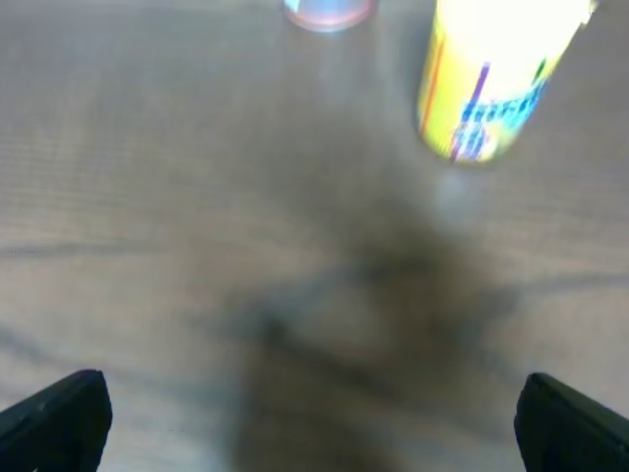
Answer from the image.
Q1. How far should the end effector advance along its axis to be level with the yellow can?
A1. I'd say 4.4 in.

Q2. To line the hand up with the yellow can, how far left or right, and how far up or down?
A2. Just 2.9 in right and 2.7 in up.

